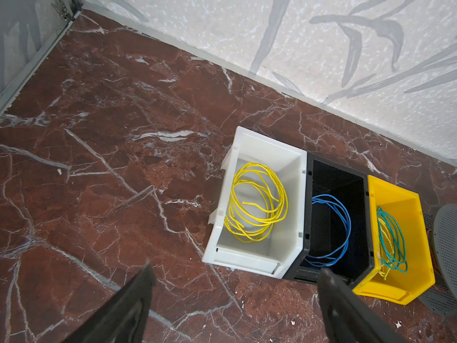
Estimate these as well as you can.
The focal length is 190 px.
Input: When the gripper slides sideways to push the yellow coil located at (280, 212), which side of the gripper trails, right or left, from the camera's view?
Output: Left
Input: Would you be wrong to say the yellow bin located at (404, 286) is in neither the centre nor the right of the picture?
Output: Yes
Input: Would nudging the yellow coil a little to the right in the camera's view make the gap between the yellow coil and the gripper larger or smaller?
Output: Larger
